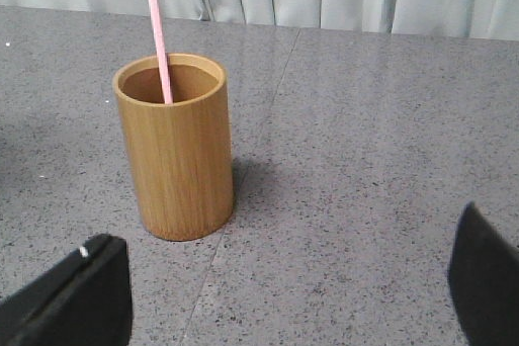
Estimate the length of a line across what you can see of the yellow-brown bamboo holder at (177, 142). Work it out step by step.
True size: about 7.7 cm
Opposite edges: (128, 156), (229, 135)
Size in the image = sqrt((229 - 128)^2 + (156 - 135)^2) = 103 px
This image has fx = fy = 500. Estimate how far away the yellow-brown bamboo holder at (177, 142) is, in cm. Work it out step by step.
Distance from the camera = focal length * true size / size in the image = 500 * 7.7 / 103 = 37.4 cm
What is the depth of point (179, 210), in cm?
38.6
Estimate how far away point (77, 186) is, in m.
0.463
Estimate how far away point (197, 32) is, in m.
0.758
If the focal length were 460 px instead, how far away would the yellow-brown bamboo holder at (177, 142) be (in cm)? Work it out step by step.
Distance from the camera = focal length * true size / size in the image = 460 * 7.7 / 103 = 34.4 cm
